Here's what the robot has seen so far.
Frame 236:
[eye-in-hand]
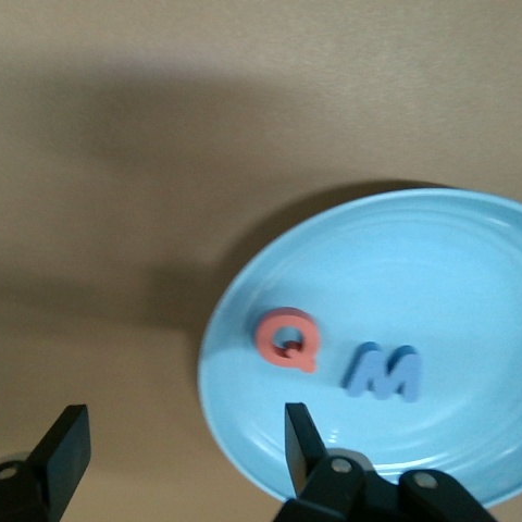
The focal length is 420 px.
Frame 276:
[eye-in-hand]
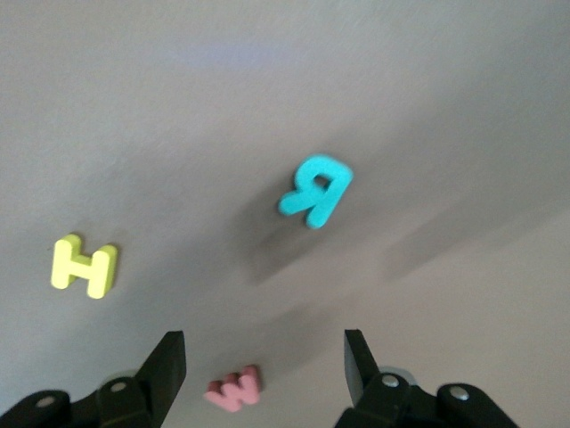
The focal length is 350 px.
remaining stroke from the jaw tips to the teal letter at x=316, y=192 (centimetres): 1.7
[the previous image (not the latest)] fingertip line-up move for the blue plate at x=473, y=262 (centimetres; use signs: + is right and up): (13.4, 5.5)
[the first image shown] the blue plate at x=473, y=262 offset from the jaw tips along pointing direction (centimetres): 4.0
